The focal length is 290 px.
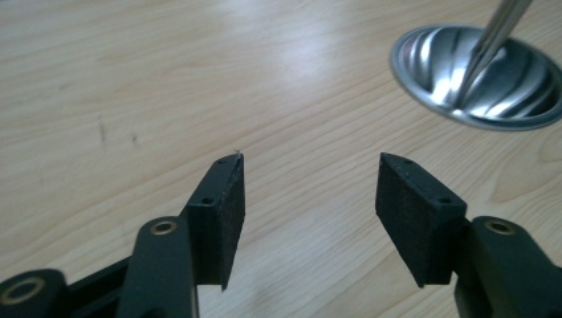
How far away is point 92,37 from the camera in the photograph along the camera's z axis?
0.978 feet

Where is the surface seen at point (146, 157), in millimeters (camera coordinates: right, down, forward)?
(-97, -2, 205)

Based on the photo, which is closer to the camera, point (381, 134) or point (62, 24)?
point (381, 134)

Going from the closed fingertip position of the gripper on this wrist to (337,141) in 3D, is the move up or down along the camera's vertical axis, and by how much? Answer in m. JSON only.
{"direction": "up", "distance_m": 0.021}

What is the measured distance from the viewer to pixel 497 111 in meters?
0.222

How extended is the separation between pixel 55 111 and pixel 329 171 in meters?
0.227

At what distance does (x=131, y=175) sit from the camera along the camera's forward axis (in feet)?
0.643

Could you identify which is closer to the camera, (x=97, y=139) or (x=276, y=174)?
(x=276, y=174)

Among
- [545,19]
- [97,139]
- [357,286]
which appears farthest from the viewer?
[545,19]

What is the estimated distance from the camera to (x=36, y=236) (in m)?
0.171

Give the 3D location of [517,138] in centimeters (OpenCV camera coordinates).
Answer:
(17.5, -1.5, 21.1)

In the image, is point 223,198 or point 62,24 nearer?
point 223,198

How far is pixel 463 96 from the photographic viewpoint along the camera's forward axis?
230 mm

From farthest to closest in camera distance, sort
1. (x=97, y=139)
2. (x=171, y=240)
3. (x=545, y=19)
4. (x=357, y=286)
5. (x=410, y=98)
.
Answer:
(x=545, y=19)
(x=410, y=98)
(x=97, y=139)
(x=357, y=286)
(x=171, y=240)

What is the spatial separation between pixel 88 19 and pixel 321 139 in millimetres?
306

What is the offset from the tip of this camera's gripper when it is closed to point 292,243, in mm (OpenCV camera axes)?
(-3, 41, 53)

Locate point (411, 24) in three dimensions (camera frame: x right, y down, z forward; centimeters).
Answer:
(13.8, -14.3, 30.3)

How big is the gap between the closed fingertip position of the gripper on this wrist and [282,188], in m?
0.076

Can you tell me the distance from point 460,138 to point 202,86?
21.0cm

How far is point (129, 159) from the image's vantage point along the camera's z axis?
204 mm

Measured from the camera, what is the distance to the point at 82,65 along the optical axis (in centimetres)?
27.0

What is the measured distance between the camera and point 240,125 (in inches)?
8.73

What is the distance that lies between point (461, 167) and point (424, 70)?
0.327ft

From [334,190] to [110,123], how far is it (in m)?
0.180

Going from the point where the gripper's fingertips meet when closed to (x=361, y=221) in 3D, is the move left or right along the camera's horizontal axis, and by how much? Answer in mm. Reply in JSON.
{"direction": "right", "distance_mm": 39}

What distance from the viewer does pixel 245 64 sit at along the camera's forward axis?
0.267 meters

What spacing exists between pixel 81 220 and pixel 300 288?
13.9 centimetres
